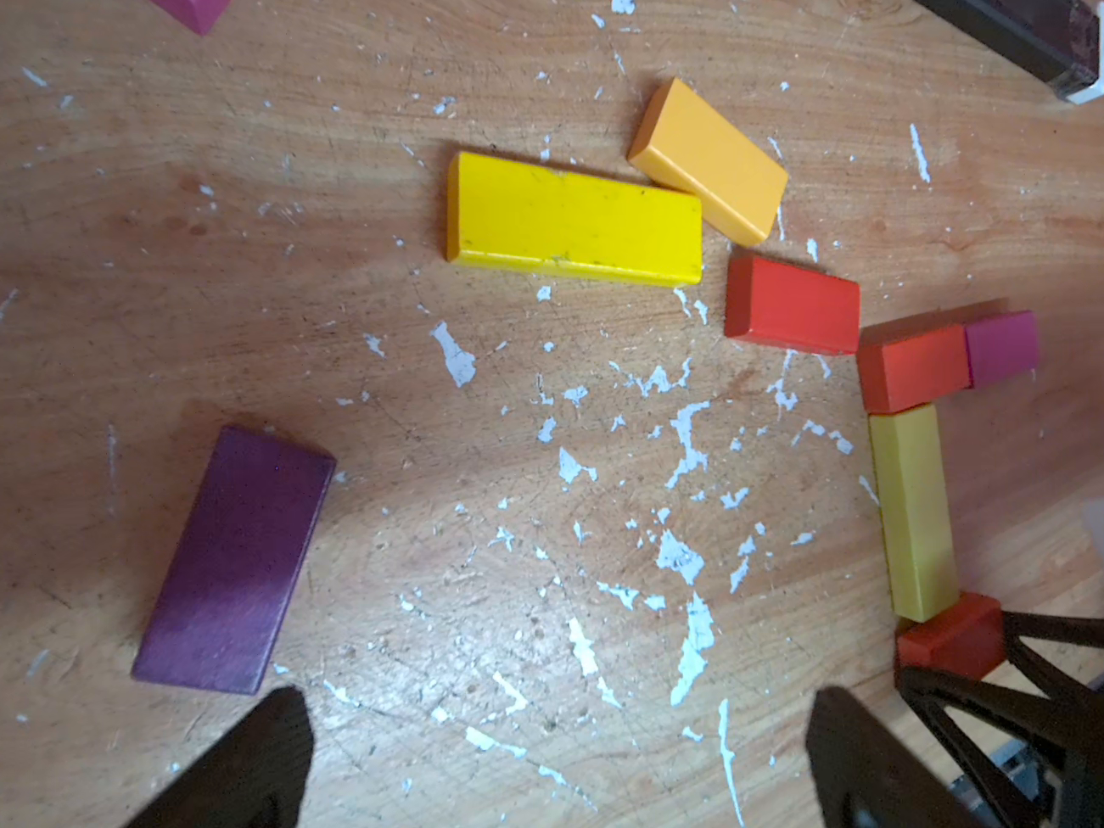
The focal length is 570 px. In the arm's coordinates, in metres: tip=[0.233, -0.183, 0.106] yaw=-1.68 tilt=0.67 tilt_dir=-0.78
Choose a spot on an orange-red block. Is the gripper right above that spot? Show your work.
Orange-red block: pixel (913, 366)
Where the gripper would land: (426, 579)
Gap right in the image: about 0.213 m
Gap up in the image: about 0.068 m
Image right, in the arm's axes = (cos(yaw), sin(yaw)) = (cos(-1.68), sin(-1.68)) = (-0.109, -0.994)
Image up, in the arm's axes = (-sin(yaw), cos(yaw)) = (0.994, -0.109)
Move = gap right * image right + gap up * image up = 0.213 * (-0.109, -0.994) + 0.068 * (0.994, -0.109) = (0.044, -0.219) m
Goal = tip + move = (0.233, -0.183) + (0.044, -0.219) = (0.277, -0.402) m
Distance to move = sqrt(0.044^2 + (-0.219)^2) = 0.223 m
Lined up (within 0.02 m)? 0.223 >= 0.02, so no
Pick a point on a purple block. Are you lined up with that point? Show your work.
Purple block: pixel (234, 560)
Where the gripper would land: (426, 579)
Gap right in the image: about -0.052 m
Gap up in the image: about 0.013 m
Image right, in the arm's axes = (cos(yaw), sin(yaw)) = (cos(-1.68), sin(-1.68)) = (-0.109, -0.994)
Image up, in the arm's axes = (-sin(yaw), cos(yaw)) = (0.994, -0.109)
Move = gap right * image right + gap up * image up = -0.052 * (-0.109, -0.994) + 0.013 * (0.994, -0.109) = (0.019, 0.050) m
Goal = tip + move = (0.233, -0.183) + (0.019, 0.050) = (0.252, -0.133) m
Distance to move = sqrt(0.019^2 + 0.050^2) = 0.053 m
Lined up (within 0.02 m)? 0.053 >= 0.02, so no
